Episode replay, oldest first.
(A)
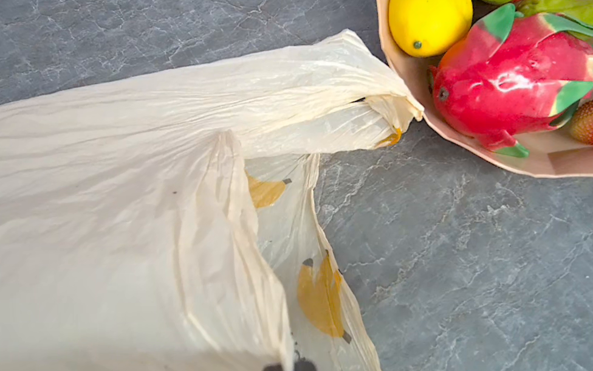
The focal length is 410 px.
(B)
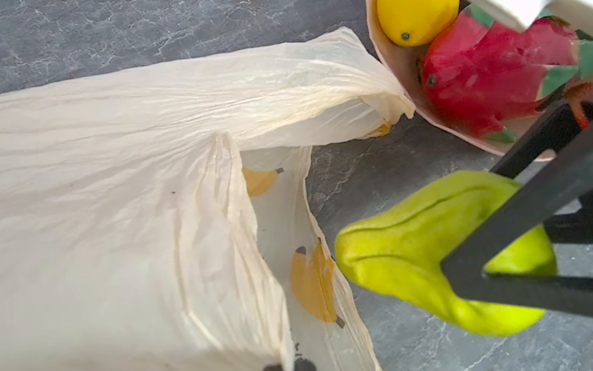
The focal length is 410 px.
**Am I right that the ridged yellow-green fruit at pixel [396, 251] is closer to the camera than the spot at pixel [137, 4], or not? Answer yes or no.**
Yes.

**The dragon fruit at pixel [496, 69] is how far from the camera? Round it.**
12in.

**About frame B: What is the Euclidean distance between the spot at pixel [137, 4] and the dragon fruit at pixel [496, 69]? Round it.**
13in.

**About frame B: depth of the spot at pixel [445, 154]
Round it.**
15in.

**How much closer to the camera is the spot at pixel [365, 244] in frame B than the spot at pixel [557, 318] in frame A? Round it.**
6in.

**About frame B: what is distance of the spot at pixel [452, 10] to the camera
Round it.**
14in.

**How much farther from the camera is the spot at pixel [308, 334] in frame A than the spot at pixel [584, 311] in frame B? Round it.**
6in.

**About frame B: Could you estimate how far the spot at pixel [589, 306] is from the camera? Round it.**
6in.

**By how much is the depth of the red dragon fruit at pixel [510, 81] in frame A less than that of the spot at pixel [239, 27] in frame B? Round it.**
3in.

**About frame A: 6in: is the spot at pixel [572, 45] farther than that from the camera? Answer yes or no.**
Yes.

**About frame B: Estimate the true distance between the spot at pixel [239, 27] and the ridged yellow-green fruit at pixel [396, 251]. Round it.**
11in.

